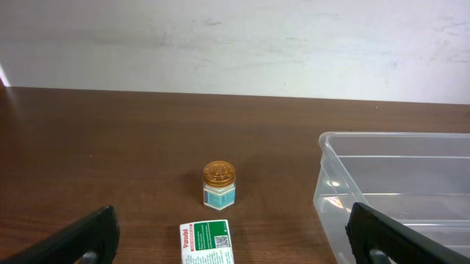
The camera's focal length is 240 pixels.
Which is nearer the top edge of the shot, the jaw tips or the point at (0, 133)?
The point at (0, 133).

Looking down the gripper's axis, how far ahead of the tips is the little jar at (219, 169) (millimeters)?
About 171 mm.

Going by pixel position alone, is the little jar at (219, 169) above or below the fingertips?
Above.

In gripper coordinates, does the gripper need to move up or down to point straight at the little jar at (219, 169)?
Down.

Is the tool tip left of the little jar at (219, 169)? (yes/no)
no

